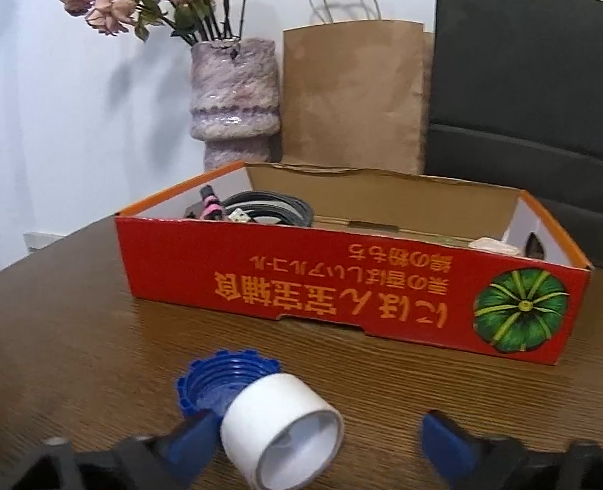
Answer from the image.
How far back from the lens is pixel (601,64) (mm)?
about 314 mm
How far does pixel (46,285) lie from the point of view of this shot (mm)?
about 337 mm
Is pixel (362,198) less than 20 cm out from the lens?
no
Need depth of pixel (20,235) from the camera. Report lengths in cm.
about 110.0 cm
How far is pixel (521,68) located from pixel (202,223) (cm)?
about 37.1 cm
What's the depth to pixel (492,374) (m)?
about 0.208 m
